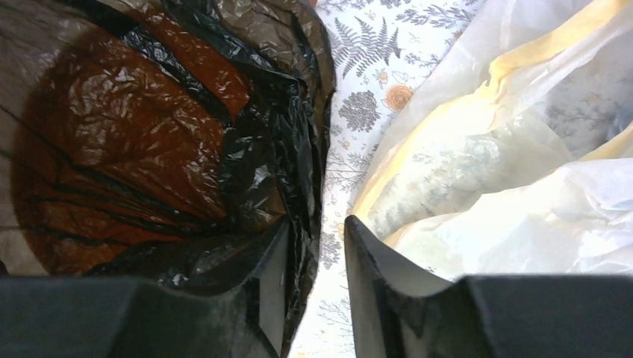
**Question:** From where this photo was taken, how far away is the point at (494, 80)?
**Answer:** approx. 0.367 m

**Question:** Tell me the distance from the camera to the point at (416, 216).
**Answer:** approx. 0.433 m

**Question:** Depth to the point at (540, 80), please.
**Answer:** approx. 0.325 m

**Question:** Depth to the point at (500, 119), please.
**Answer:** approx. 0.367 m

